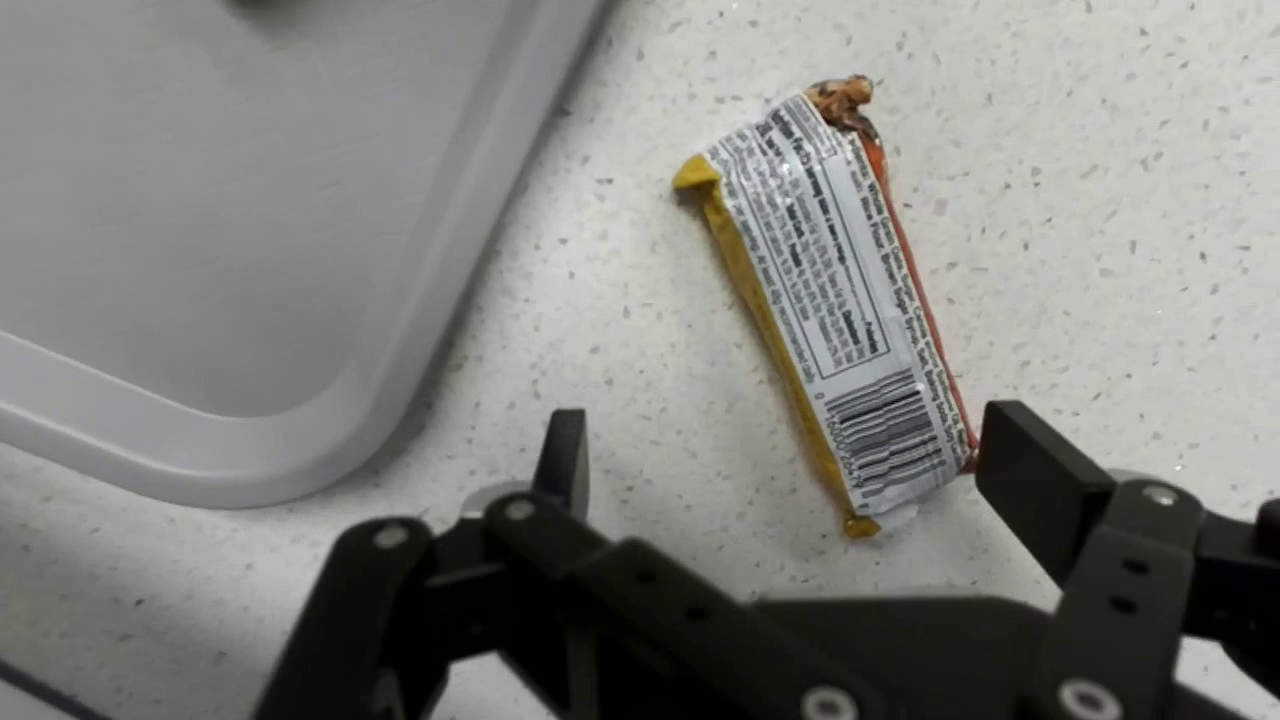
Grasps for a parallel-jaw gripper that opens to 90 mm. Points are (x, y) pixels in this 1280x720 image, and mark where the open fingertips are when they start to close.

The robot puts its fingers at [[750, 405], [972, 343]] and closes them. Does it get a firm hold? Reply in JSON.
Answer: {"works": true}

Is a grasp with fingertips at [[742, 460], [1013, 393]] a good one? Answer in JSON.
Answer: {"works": true}

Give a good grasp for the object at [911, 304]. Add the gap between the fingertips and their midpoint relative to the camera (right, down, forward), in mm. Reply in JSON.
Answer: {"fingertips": [[736, 374], [945, 272]], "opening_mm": 61, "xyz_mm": [52, -7, 197]}

